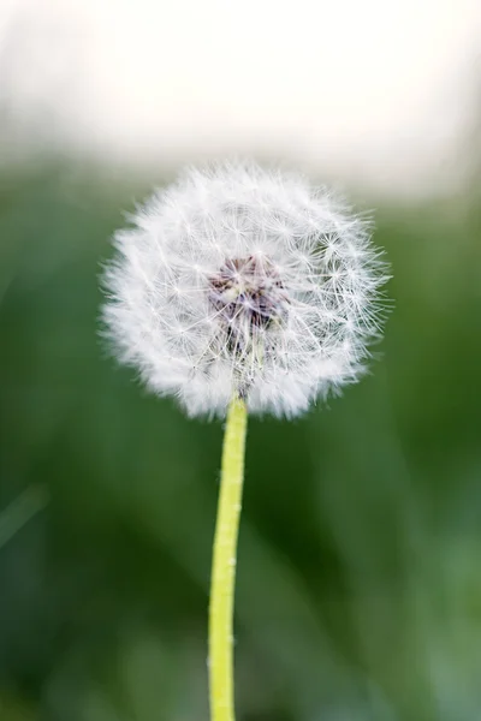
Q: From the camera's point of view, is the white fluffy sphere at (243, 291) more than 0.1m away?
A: yes
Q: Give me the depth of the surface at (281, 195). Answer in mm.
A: ~220mm
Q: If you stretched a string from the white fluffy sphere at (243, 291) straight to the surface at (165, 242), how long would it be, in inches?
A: ~1.1in
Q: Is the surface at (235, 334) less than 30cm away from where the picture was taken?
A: yes
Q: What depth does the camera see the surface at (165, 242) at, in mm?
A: ~220mm
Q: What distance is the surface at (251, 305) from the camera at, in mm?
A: ~197mm
